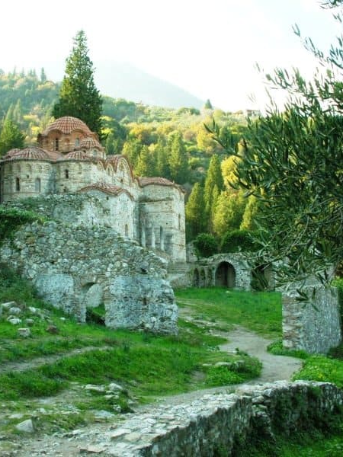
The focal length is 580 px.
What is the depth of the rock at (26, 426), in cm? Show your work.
Edges: (15, 426), (34, 426)
Real size ≈ 19.6 cm
Size in pixels = 34 - 15 = 19 px
Depth = focal length · real size / size in pixels = 580 · 19.6 / 19 = 598.3 cm
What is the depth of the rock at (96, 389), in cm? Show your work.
Edges: (83, 387), (106, 390)
Real size ≈ 33.6 cm
Size in pixels = √((106 - 83)² + (390 - 387)²) = 23 px
Depth = focal length · real size / size in pixels = 580 · 33.6 / 23 = 847.3 cm
